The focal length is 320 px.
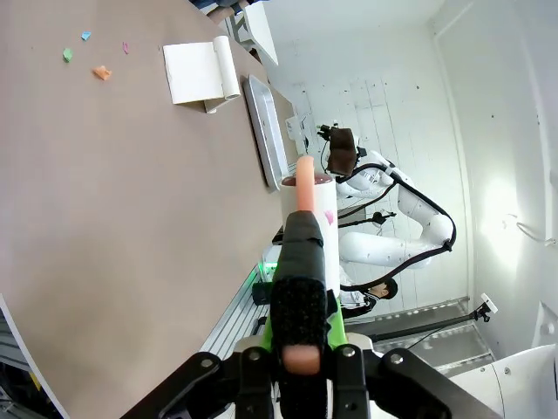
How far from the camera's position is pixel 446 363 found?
3.051 metres

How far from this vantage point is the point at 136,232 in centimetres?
32.2

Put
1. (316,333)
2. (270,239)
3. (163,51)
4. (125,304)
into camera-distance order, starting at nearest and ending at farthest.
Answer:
(316,333) < (125,304) < (163,51) < (270,239)

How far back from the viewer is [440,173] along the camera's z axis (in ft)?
12.809

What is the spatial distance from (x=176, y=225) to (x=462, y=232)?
447.6 centimetres

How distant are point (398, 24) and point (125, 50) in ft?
14.589

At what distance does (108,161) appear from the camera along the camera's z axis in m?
0.293

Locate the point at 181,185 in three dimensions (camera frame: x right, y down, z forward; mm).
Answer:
(-140, -41, 440)

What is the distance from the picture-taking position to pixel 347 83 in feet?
13.147

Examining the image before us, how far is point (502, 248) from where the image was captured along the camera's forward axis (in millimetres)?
2888

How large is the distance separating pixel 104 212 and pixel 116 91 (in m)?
0.147

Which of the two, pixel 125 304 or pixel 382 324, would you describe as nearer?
pixel 125 304

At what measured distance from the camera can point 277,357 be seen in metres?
0.098

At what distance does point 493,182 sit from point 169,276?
3.657m

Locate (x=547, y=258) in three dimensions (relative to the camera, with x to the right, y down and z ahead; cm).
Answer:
(234.1, 39.1, 201.6)

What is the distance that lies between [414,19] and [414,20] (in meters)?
0.021

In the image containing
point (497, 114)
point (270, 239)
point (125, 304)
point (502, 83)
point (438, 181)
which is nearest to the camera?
point (125, 304)

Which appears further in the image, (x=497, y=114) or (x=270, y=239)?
(x=497, y=114)

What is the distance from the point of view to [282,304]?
0.095m

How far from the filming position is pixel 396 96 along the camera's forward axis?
3.885 metres

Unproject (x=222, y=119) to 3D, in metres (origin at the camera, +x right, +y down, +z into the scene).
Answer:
(-0.121, -0.203, 0.653)

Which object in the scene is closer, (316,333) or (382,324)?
(316,333)

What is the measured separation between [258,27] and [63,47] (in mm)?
1331
